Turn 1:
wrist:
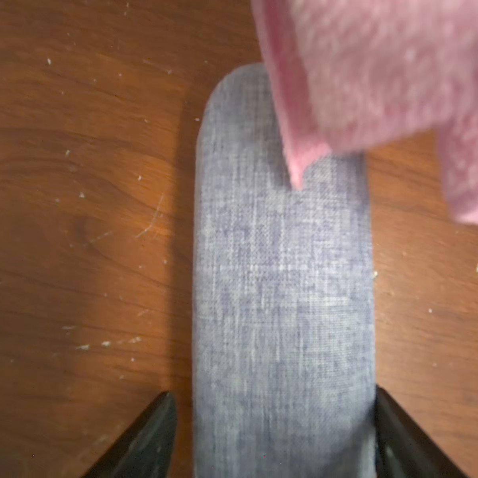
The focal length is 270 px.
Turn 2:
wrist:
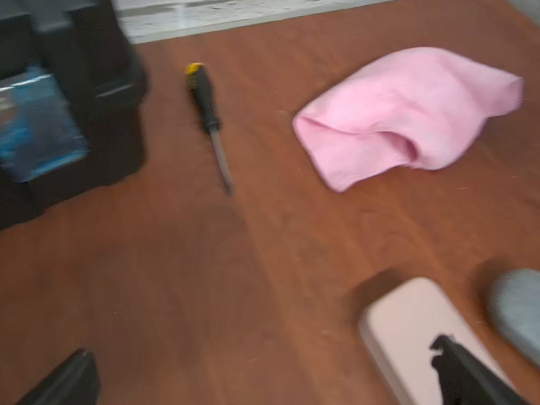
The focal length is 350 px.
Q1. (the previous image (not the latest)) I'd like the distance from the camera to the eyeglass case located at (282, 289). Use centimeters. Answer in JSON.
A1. {"value_cm": 7.9}

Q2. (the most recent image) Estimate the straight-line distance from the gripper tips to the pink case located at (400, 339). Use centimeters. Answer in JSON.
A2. {"value_cm": 20.0}

